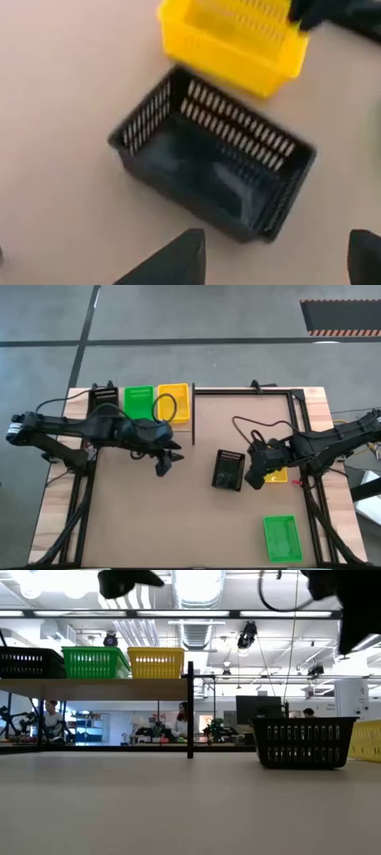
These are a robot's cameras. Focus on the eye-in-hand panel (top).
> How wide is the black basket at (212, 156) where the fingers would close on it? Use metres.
0.111 metres
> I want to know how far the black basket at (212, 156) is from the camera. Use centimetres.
43.8 centimetres
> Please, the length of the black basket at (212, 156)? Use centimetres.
16.1 centimetres
